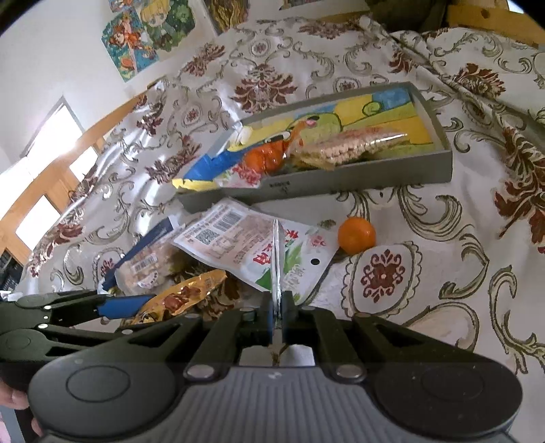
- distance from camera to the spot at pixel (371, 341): 0.07 m
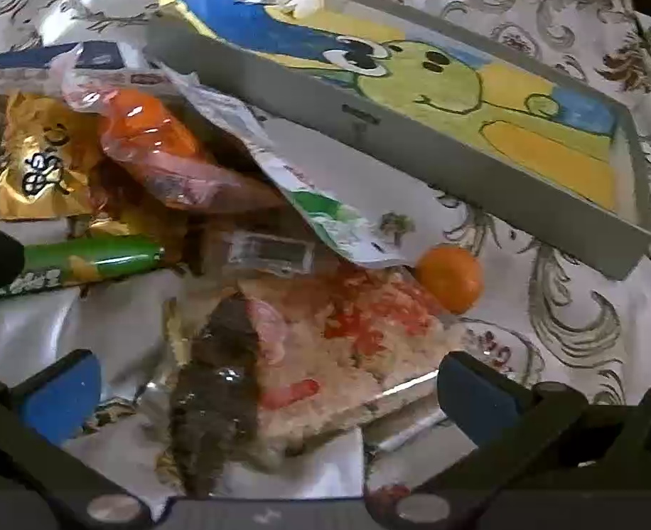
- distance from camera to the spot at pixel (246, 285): 0.21 m
